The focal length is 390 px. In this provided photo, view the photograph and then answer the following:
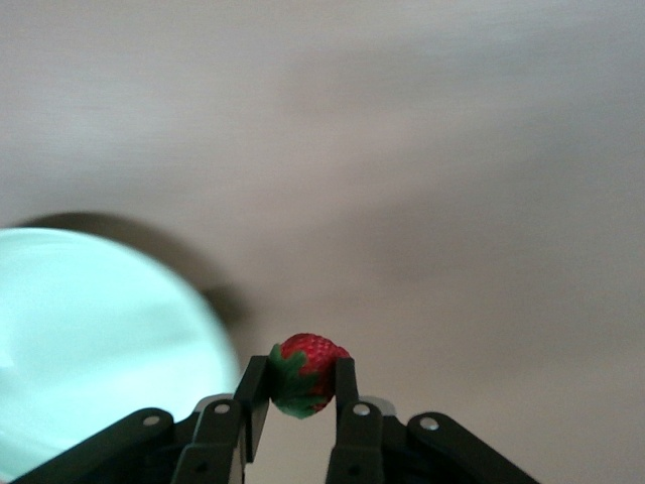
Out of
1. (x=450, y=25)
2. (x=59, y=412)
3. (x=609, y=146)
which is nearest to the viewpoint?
(x=450, y=25)

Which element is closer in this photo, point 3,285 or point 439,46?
point 439,46

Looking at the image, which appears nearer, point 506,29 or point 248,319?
point 506,29

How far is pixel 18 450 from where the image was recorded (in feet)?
0.892

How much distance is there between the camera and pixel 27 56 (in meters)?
0.202

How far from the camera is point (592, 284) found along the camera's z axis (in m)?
0.269

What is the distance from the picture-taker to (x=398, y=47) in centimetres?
21.1

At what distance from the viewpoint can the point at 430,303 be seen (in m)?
0.266

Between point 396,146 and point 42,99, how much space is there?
0.196m

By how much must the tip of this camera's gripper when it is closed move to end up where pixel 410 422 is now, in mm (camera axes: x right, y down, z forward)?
(35, -12, -54)

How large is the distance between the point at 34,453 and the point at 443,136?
1.149 ft

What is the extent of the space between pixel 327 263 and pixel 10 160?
191mm

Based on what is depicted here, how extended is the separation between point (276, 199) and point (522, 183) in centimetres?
15.2

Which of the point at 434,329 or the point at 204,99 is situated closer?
the point at 204,99

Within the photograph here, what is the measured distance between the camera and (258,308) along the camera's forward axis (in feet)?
0.850

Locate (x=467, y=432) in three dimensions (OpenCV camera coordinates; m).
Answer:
(0.039, 0.051, 0.107)

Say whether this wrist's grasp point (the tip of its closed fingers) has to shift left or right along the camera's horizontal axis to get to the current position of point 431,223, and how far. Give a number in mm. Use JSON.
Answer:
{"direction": "right", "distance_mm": 77}

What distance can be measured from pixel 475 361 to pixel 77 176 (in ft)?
0.946

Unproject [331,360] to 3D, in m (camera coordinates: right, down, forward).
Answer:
(0.002, 0.045, 0.153)

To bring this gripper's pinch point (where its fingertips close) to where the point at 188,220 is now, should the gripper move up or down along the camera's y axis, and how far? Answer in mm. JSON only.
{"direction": "up", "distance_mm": 78}

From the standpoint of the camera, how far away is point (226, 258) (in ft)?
0.807

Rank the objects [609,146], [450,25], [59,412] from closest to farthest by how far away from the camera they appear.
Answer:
[450,25], [609,146], [59,412]

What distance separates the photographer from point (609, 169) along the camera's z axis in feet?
0.792

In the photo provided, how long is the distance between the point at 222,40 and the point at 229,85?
2.2cm

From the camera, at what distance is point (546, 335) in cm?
28.1

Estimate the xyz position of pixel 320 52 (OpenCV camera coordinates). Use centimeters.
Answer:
(-0.3, -10.4, 21.0)

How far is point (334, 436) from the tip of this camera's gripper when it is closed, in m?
0.161
